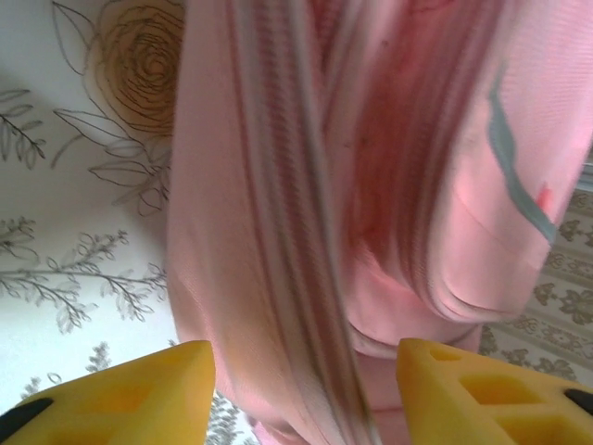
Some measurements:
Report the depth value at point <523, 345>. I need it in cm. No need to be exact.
~69 cm
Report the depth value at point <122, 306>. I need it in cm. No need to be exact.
~12 cm
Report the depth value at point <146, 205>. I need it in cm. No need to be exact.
~12 cm
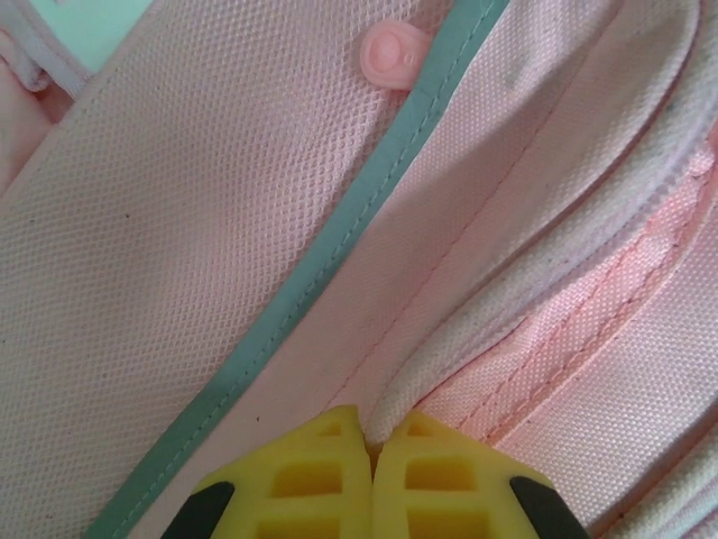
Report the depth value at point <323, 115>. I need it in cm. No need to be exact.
~10 cm
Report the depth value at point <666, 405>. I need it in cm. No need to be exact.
~9 cm
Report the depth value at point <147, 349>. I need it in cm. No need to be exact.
~10 cm
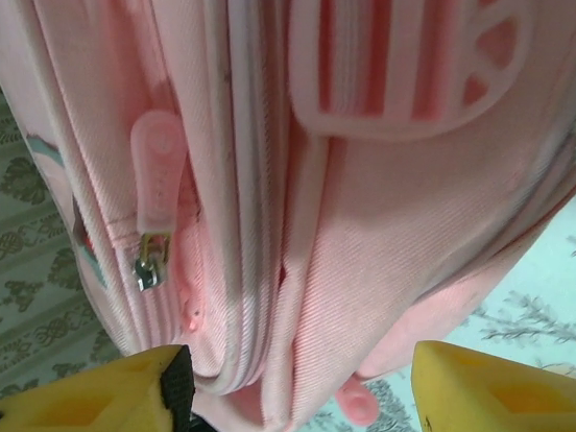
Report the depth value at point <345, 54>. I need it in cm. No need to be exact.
~8 cm
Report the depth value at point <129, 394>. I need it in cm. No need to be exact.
~7 cm
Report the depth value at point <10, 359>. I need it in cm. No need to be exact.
~56 cm
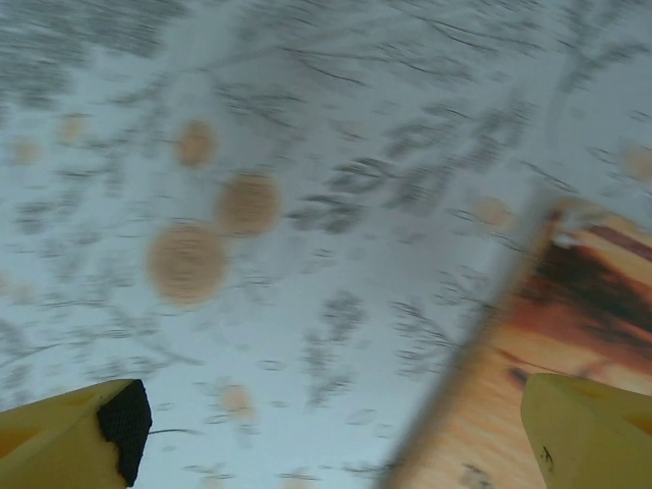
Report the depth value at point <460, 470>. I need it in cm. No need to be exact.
~14 cm
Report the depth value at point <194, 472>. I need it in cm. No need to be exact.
~18 cm
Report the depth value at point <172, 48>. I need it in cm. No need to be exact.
~19 cm
